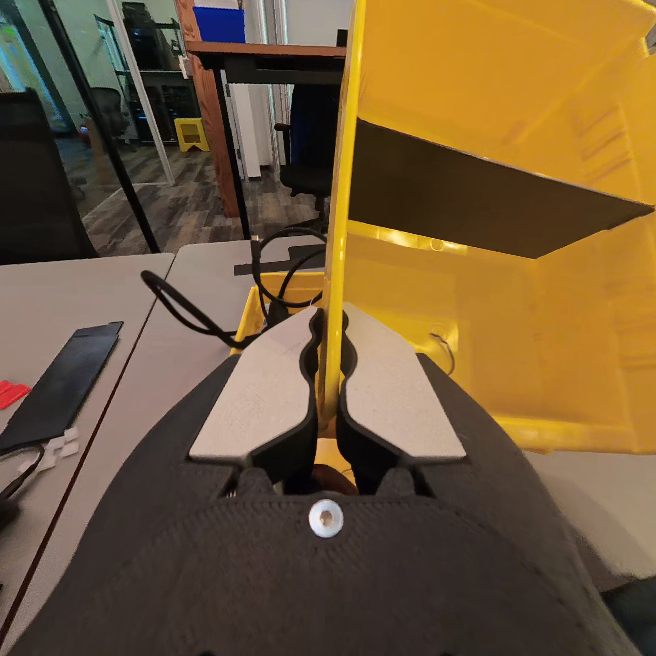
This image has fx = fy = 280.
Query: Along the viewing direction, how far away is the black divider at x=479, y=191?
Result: The black divider at x=479, y=191 sits about 17.0 cm away.
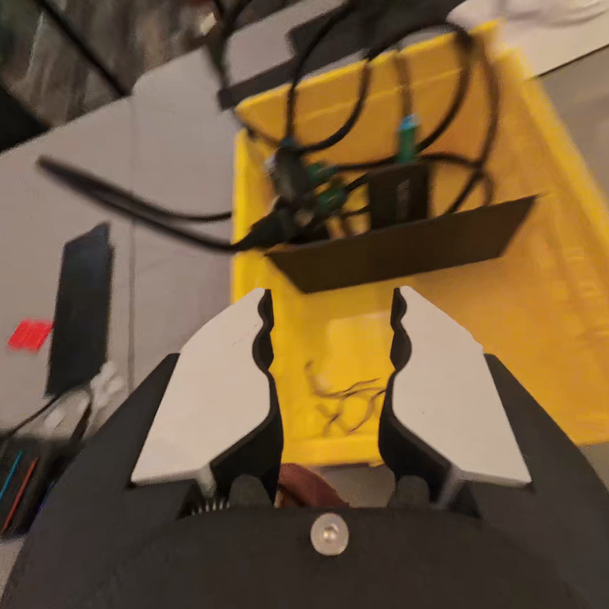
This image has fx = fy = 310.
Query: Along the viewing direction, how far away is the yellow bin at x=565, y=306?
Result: The yellow bin at x=565, y=306 sits about 18.7 cm away.
